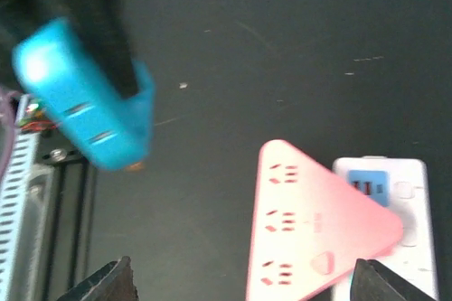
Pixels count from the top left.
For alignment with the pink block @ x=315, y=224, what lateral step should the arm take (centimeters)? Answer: 6.1 cm to the right or so.
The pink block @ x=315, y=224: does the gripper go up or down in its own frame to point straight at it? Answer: Shift down.
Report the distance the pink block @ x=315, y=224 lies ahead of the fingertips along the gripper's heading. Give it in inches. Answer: 6.4 in or so.
